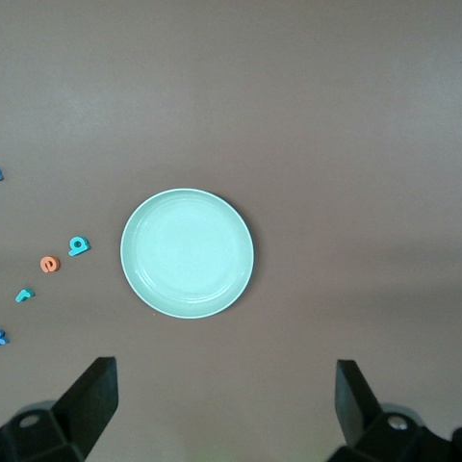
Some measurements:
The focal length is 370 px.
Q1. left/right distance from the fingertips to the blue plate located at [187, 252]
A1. 8.9 cm to the left

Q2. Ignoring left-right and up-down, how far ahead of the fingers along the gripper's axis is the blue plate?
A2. 41.2 cm

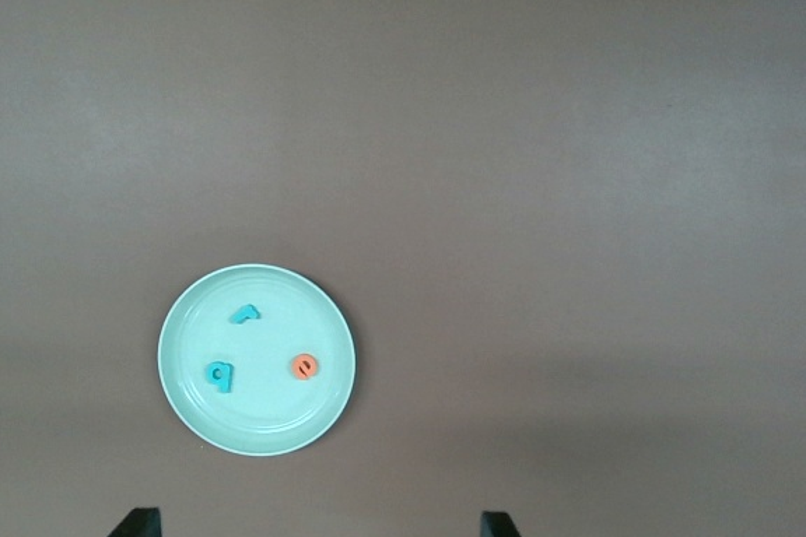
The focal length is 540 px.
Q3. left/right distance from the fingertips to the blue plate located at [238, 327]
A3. 11.2 cm to the left

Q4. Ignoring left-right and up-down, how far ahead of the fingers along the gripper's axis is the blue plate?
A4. 40.0 cm

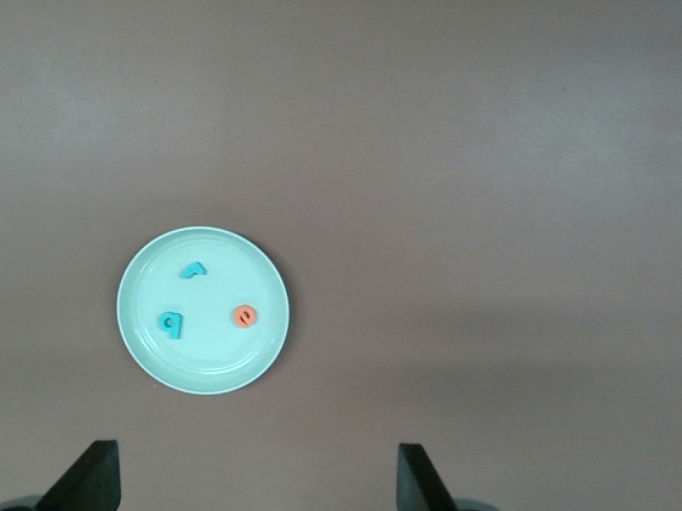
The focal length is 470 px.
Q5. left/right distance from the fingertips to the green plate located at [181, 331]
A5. 12.1 cm to the left

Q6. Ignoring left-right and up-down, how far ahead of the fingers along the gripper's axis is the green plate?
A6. 40.4 cm

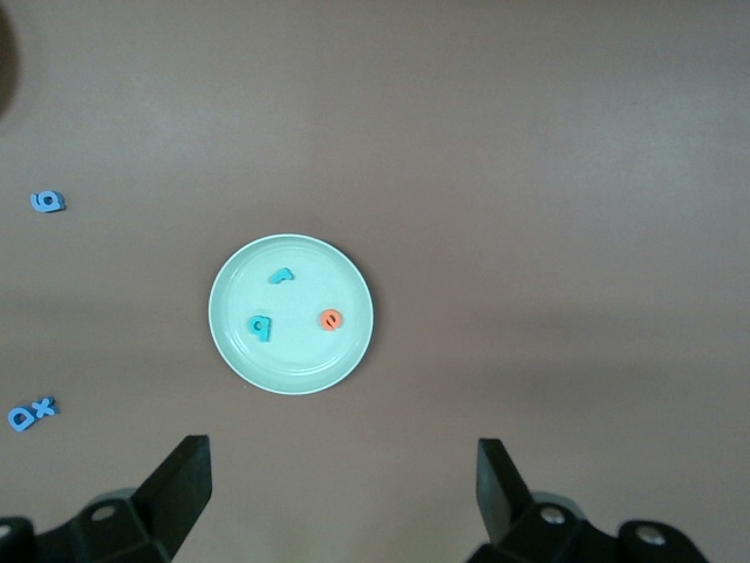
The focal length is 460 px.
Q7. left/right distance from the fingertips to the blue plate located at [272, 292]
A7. 11.6 cm to the left

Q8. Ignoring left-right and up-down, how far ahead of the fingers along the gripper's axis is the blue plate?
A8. 40.2 cm

